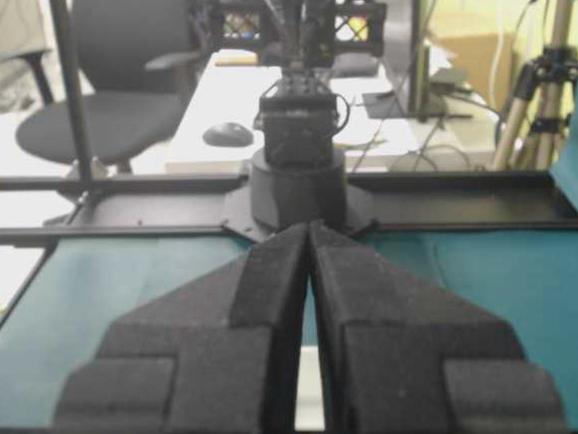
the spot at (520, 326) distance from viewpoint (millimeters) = 668
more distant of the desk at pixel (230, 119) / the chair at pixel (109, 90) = chair
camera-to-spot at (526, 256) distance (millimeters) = 789
